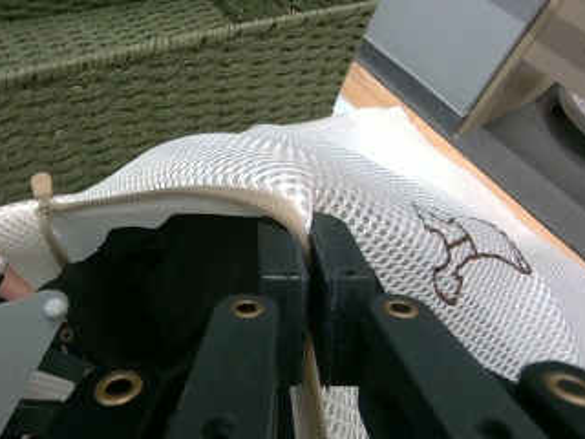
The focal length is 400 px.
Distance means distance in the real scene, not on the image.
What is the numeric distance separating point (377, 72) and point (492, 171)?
0.57 metres

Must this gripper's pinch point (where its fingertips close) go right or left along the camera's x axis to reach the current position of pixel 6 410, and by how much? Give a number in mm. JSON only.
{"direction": "left", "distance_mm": 77}

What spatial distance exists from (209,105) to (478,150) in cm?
135.8

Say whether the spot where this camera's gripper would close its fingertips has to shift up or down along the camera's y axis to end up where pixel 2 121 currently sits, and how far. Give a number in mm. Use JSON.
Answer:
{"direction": "up", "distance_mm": 61}

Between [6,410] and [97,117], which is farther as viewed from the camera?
[97,117]

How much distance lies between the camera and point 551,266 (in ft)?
1.08

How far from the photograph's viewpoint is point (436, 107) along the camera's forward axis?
1.46 metres

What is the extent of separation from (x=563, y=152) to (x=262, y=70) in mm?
1616

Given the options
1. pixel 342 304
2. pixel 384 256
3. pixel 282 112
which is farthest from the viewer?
pixel 282 112

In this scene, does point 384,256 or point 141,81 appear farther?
point 141,81

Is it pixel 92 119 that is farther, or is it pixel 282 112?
pixel 282 112

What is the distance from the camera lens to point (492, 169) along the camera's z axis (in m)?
1.40

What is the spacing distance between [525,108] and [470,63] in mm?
500

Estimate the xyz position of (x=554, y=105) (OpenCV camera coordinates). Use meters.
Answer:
(1.088, -0.476, 1.724)

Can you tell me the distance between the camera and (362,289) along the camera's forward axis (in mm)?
79

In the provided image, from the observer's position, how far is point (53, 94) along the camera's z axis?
0.21 m

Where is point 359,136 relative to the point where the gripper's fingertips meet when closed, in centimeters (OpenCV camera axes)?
(6.3, -8.7, 27.6)

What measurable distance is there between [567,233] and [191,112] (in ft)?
4.52

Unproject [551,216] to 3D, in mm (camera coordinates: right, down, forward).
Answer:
(824, -9, 1325)

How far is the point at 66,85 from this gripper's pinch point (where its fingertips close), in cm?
18.6

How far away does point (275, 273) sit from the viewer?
81 millimetres

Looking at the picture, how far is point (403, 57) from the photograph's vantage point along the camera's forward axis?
147.6 centimetres

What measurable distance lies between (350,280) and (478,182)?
355 mm

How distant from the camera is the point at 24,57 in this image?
0.37 metres

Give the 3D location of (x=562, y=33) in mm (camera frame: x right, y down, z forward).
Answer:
(742, -513, 1146)

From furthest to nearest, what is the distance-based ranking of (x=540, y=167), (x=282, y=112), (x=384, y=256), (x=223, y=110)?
1. (x=540, y=167)
2. (x=282, y=112)
3. (x=223, y=110)
4. (x=384, y=256)

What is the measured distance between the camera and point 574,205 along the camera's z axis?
137.9 cm
